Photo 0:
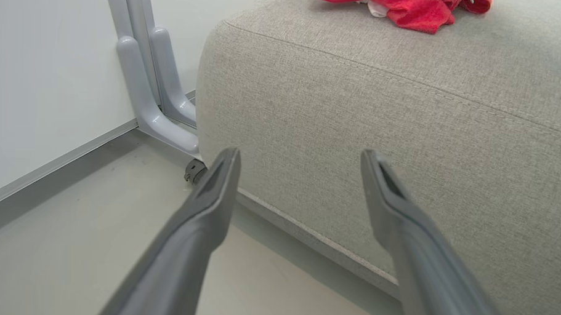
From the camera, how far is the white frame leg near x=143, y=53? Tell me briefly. I'd estimate 55.3 cm.
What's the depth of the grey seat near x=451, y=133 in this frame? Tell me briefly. That's 23.4 cm.
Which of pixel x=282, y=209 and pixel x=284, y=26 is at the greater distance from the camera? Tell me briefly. Pixel x=282, y=209 is further.
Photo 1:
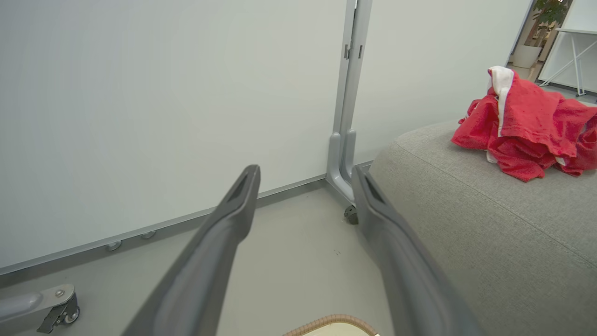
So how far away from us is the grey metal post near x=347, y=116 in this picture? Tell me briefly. The camera is 74.0 cm from the grey metal post near x=347, y=116.
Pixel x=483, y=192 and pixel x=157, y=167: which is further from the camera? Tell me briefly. Pixel x=157, y=167 is the more distant one.
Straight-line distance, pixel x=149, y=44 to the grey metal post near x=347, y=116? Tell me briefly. The distance is about 54.9 cm.
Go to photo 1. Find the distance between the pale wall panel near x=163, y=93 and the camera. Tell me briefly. Roughly 46.2 cm from the viewpoint.
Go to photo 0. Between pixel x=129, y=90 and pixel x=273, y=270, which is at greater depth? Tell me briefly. It would be pixel x=129, y=90.
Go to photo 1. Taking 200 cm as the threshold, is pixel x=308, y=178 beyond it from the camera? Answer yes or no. No
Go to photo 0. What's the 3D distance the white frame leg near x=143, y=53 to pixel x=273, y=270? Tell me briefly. It comes to 44.3 cm.
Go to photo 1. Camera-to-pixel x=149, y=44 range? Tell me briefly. 41.3 cm.
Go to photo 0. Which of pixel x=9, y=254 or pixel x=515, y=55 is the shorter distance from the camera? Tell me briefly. Pixel x=515, y=55 is nearer.
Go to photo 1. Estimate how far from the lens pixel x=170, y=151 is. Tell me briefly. That's 52.4 cm.
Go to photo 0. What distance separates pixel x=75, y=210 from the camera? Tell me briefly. 51.5 cm from the camera.
